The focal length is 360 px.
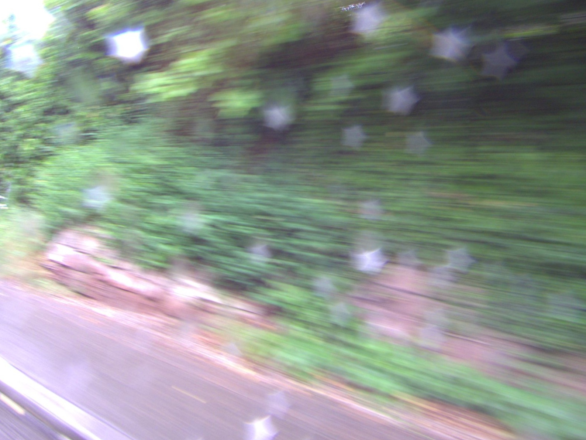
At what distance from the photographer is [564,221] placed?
9.65ft

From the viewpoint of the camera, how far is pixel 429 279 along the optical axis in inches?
141

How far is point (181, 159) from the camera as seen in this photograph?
186 inches

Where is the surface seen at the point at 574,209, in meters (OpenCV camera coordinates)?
(2.14, -0.08, 2.89)

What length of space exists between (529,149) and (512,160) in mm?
443

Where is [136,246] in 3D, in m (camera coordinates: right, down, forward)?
(-2.04, 0.34, 4.64)

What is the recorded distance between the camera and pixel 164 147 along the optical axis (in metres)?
4.93

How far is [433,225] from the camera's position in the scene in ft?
11.6

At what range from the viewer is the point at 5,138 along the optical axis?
6793 mm

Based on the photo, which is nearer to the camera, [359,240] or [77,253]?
[359,240]

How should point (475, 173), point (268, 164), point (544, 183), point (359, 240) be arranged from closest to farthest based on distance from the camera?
point (544, 183) → point (475, 173) → point (359, 240) → point (268, 164)

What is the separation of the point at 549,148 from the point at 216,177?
3.29 meters

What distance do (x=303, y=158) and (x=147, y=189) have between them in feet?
6.22

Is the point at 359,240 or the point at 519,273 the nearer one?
the point at 519,273

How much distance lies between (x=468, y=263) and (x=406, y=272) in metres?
0.56

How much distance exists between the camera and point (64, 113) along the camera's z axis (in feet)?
22.1

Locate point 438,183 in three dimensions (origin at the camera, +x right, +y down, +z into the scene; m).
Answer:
(1.35, -0.32, 3.47)

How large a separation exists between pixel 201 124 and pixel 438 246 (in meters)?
3.61

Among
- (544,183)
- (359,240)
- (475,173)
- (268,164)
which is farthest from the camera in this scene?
(268,164)

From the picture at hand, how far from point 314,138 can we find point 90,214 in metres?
3.43

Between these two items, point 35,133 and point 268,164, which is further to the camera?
point 35,133

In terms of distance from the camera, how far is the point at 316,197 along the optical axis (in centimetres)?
420

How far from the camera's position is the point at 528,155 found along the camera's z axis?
3198 mm
